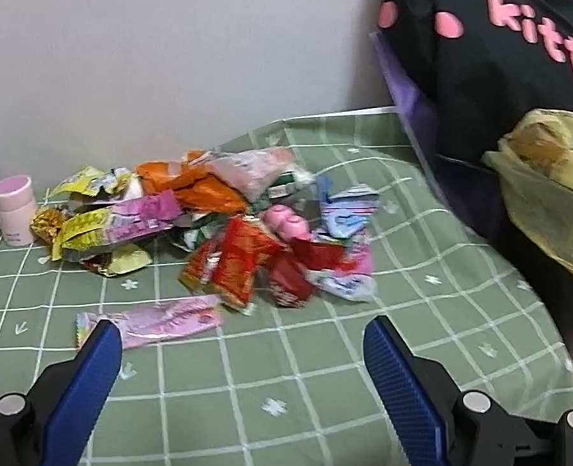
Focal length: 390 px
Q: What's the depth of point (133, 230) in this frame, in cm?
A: approximately 31.5cm
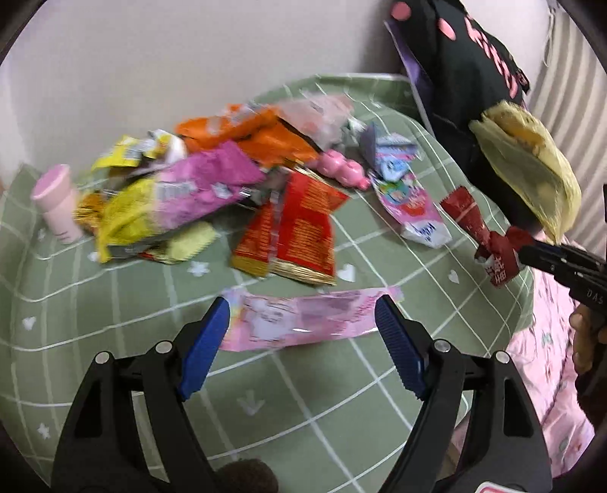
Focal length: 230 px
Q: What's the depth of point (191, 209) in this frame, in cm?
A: approximately 12.4cm
